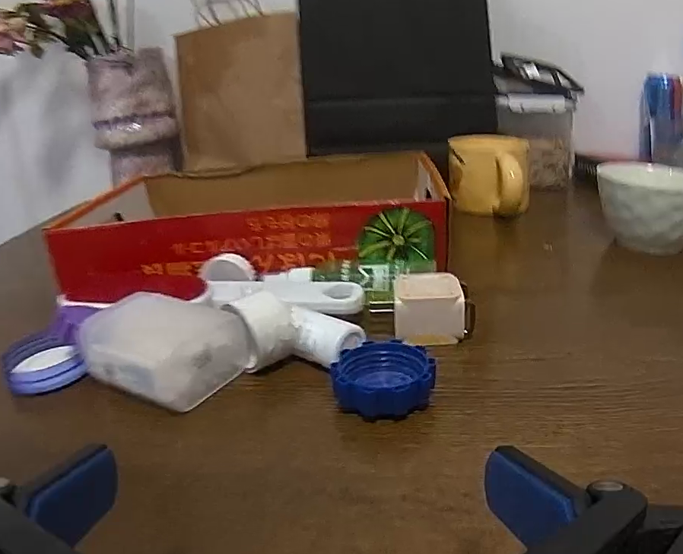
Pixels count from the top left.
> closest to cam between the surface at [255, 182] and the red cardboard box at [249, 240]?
The red cardboard box at [249, 240]
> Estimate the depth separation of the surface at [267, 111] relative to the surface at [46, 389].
47.0 centimeters
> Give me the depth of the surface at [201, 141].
84.4 centimeters
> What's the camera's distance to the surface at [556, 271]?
45.5 centimeters
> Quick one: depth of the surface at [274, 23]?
76.1 centimeters
